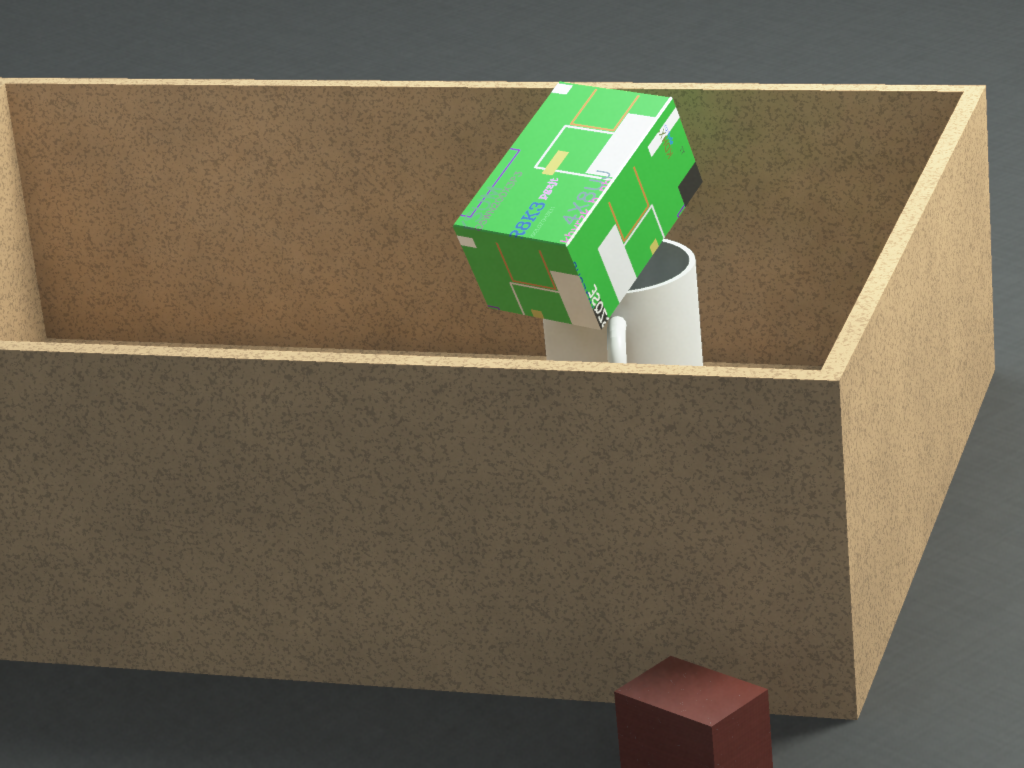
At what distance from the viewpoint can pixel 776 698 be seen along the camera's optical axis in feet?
4.711

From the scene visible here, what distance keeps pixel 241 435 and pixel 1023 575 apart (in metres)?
0.394

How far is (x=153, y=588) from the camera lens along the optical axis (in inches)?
59.61

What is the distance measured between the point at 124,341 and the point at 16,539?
1.356 ft

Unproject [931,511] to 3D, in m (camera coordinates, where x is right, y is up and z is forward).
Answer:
(0.214, -0.065, 1.594)

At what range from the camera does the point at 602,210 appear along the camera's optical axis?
1.633 metres

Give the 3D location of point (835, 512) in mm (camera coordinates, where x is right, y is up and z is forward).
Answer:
(144, -57, 1387)

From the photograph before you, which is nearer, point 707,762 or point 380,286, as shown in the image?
point 707,762

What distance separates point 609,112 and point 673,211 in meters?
0.065

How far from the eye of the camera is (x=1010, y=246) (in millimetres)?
1945

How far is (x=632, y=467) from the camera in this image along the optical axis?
1.408 m

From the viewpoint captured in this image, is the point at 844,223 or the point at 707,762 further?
the point at 844,223

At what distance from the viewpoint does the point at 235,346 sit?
1903 millimetres

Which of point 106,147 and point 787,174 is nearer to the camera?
point 787,174

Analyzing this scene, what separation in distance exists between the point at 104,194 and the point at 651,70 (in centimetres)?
58.2

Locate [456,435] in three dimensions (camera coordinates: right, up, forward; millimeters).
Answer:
(-25, -24, 1429)

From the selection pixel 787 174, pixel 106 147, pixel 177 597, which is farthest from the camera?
pixel 106 147

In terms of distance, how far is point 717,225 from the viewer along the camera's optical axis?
5.831ft

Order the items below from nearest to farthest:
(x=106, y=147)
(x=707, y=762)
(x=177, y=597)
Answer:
(x=707, y=762) < (x=177, y=597) < (x=106, y=147)

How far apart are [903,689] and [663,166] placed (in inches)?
14.08

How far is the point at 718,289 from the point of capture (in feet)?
5.884

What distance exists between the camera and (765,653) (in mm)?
1428

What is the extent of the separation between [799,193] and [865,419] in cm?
35.7
